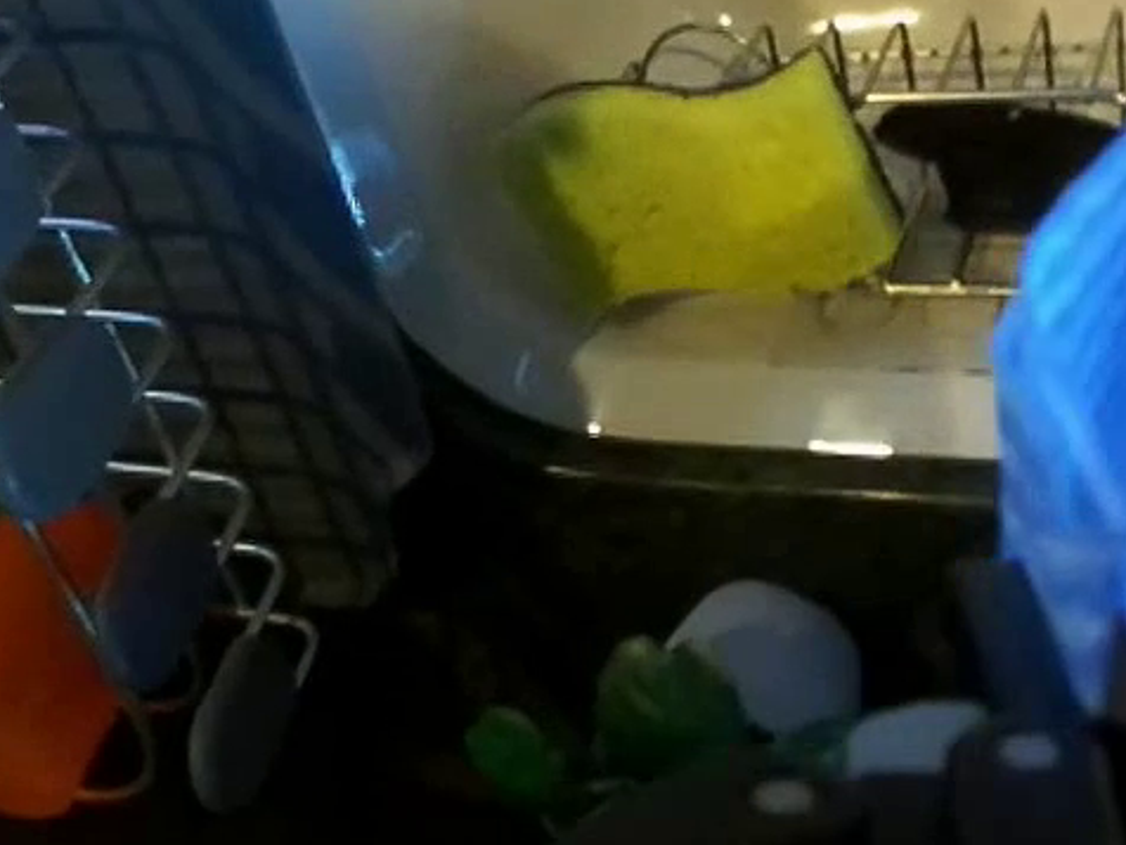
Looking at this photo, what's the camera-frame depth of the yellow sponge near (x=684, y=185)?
53.8 cm

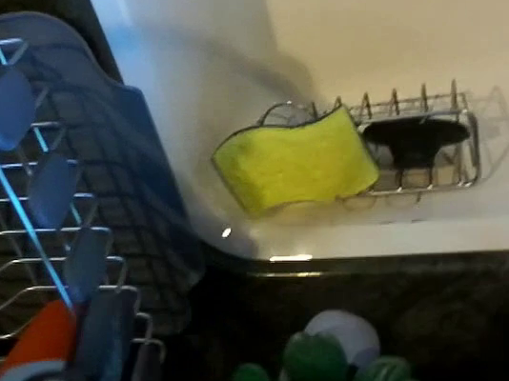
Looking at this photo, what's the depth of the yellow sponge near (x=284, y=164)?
56.9 cm

